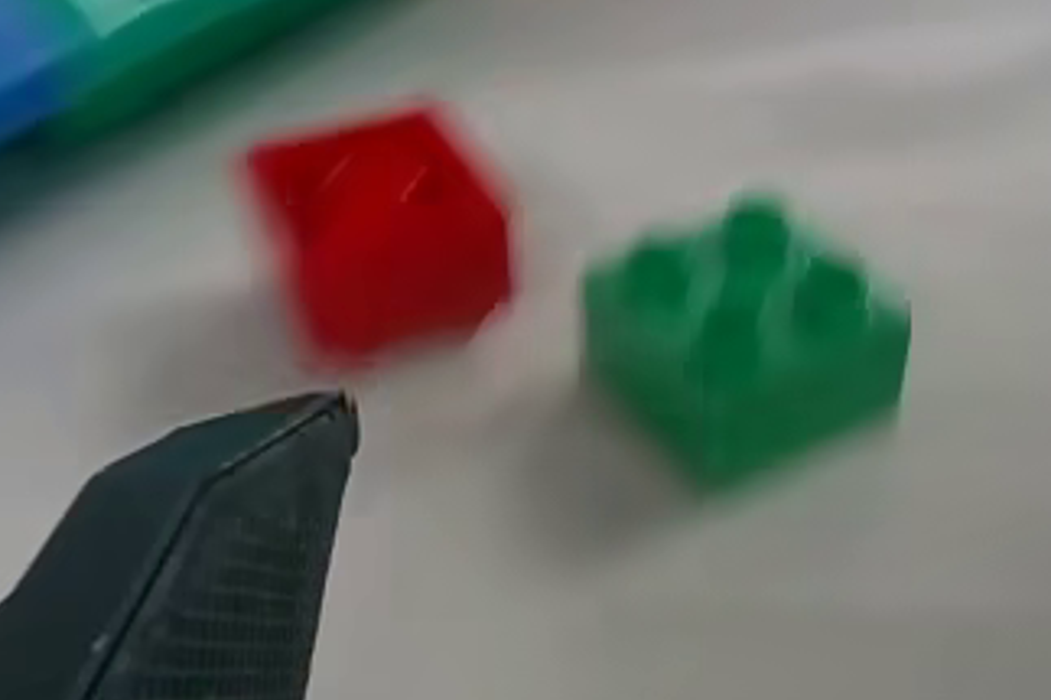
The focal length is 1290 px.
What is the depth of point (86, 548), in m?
0.070
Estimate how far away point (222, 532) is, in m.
0.074
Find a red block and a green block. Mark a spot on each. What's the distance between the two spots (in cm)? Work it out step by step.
Red block: pixel (388, 223), depth: about 17.8 cm
Green block: pixel (743, 336), depth: about 16.0 cm
Difference in the image plane: about 5.1 cm
Depth difference = 17.8 - 16.0 = 1.8 cm
Total distance = sqrt(difference in the image plane^2 + depth difference^2) = sqrt(5.1^2 + 1.8^2) = 5.4 cm
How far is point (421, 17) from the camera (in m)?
0.270
